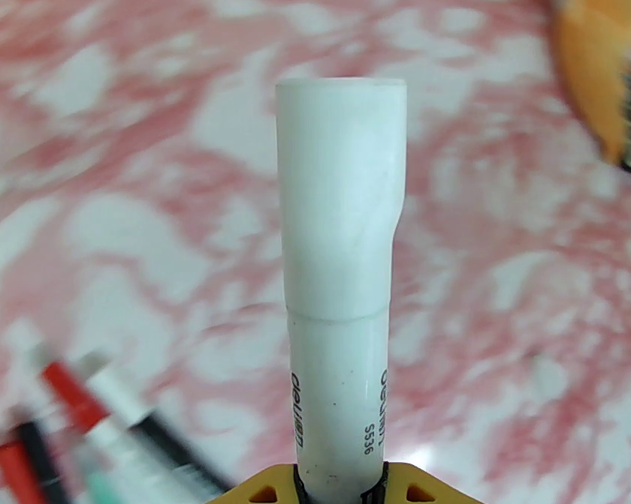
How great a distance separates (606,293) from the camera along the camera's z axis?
1.275 feet

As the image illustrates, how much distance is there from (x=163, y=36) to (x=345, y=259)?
0.893 ft

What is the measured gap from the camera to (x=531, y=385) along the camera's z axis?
0.339 m

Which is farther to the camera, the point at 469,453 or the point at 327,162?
the point at 469,453

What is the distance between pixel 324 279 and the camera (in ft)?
0.208

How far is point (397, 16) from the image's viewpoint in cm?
34.9

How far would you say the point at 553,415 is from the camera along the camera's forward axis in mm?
344

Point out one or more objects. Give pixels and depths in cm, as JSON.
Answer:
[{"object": "white pen", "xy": [339, 228], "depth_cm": 6.1}]

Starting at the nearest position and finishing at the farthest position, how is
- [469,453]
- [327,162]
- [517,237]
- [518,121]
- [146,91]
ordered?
[327,162] → [146,91] → [469,453] → [517,237] → [518,121]

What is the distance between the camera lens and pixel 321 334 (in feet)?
0.217

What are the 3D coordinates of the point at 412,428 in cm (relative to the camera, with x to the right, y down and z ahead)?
(5.9, 11.0, 29.8)

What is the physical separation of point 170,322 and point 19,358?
8.7cm

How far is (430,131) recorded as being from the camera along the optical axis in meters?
0.340

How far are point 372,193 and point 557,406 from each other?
1.186ft

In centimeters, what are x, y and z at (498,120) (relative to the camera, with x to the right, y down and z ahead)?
(14.2, -10.2, 36.8)

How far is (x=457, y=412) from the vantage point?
1.024 feet

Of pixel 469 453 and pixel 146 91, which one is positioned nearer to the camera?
pixel 146 91

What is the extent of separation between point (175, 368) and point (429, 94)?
251 millimetres
